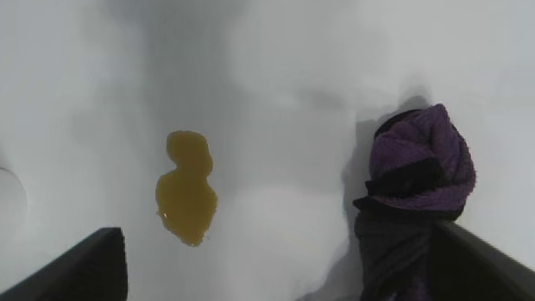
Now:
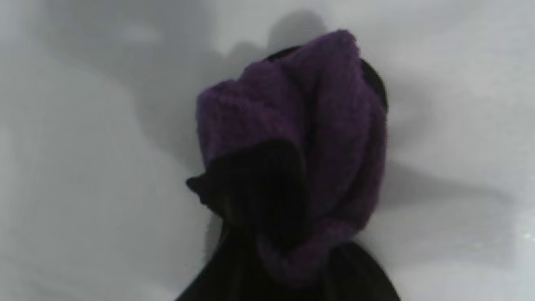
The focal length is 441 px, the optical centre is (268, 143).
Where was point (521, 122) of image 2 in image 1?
[263, 142]
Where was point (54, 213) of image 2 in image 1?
[77, 230]
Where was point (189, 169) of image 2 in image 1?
[132, 195]
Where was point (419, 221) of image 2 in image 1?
[233, 196]
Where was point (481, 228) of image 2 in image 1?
[259, 193]
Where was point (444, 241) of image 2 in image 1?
[245, 203]
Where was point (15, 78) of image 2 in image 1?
[52, 169]
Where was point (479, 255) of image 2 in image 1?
[261, 207]
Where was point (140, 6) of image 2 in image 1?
[99, 124]
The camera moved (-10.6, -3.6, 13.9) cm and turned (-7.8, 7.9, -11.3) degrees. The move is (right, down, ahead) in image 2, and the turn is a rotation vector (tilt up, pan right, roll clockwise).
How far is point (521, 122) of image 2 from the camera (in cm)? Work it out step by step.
Match in image 1: (263, 142)
Lens distortion: small
Corrected for the turn = (263, 142) rotated by (7.8, -7.9, 11.3) degrees = (208, 74)
Disparity in x = 208 − 521 = -313 px
Pixels from centre = 208 − 268 = -60 px
Depth = (focal length × move right − pixels from centre × move ahead) / disparity = (441 × (-10.6) − (-60) × 13.9) / (-313) = (-4674.6 − (-834)) / (-313) = -3840.6 / (-313) = 12.3 cm
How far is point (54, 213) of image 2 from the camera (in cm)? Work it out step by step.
Match in image 1: (77, 230)
Lens distortion: small
Corrected for the turn = (77, 230) rotated by (7.8, -7.9, 11.3) degrees = (-6, 126)
Disparity in y = 126 − 213 = -87 px
Pixels from centre = 126 − 143 = -17 px
Depth = (focal length × move down − pixels from centre × move ahead) / disparity = (441 × (-3.6) − (-17) × 13.9) / (-87) = (-1587.6 − (-236.3)) / (-87) = -1351.3 / (-87) = 15.5 cm
